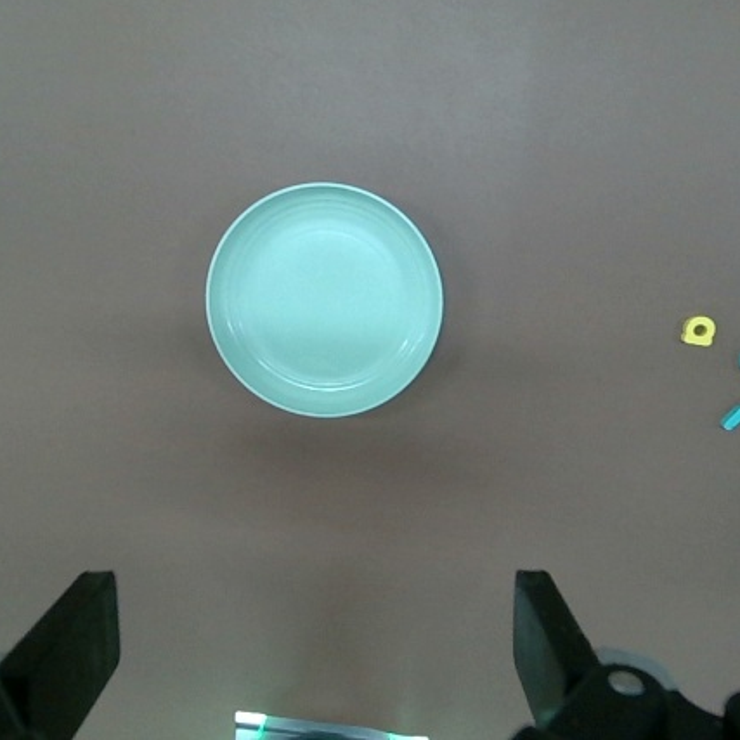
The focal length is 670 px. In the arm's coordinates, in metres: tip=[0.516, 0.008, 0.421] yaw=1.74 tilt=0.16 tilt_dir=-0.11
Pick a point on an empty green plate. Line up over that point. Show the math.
Empty green plate: at (324, 302)
Going straight down, the gripper lands at: (369, 286)
Gap right in the picture: about -0.039 m
Gap up in the picture: about -0.014 m
Picture right, in the arm's axes = (cos(yaw), sin(yaw)) = (cos(1.74), sin(1.74)) = (-0.168, 0.986)
Picture up, in the arm's axes = (-sin(yaw), cos(yaw)) = (-0.986, -0.168)
Move = gap right * picture right + gap up * picture up = -0.039 * (-0.168, 0.986) + (-0.014) * (-0.986, -0.168) = (0.020, -0.036) m
Goal = tip + move = (0.516, 0.008) + (0.020, -0.036) = (0.536, -0.028) m
Distance to move = sqrt(0.020^2 + (-0.036)^2) = 0.041 m
Lined up before the move (within 0.02 m)? 0.041 >= 0.02, so no
